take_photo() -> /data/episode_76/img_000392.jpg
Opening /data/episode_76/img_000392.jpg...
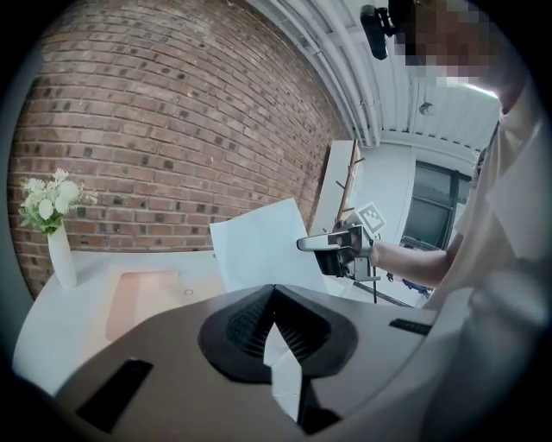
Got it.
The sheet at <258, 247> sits 25 centimetres from the camera.
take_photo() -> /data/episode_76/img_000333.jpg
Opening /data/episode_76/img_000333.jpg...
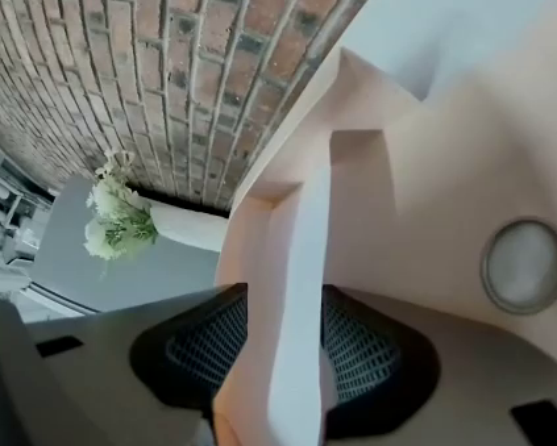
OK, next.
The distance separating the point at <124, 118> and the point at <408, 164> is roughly 63 centimetres.
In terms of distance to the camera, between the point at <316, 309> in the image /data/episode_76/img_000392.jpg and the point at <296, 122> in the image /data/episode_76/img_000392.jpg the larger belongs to the point at <296, 122> in the image /data/episode_76/img_000392.jpg.
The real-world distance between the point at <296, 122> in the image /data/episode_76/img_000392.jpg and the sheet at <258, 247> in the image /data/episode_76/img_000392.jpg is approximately 109 centimetres.
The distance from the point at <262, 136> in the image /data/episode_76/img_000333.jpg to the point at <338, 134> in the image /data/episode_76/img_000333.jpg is 36 centimetres.
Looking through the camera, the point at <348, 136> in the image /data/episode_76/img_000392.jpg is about 181 centimetres away.
